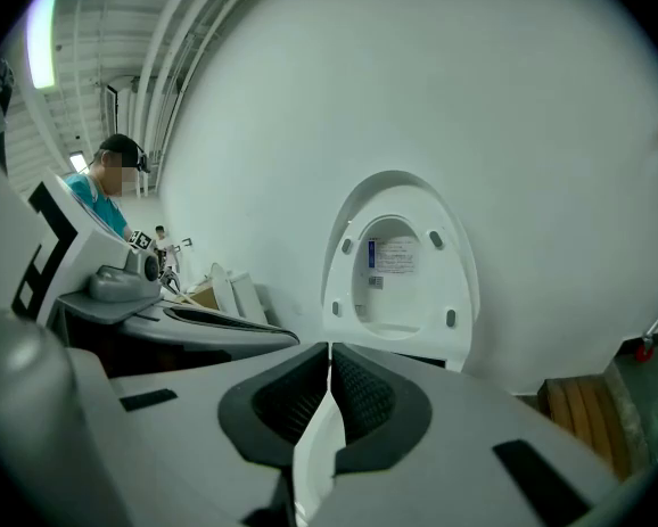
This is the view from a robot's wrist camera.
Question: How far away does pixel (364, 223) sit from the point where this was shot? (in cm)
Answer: 45.4

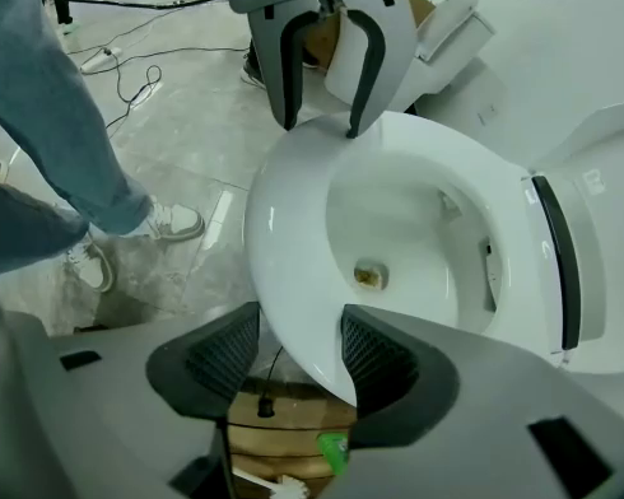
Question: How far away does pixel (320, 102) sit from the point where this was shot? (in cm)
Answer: 80.1

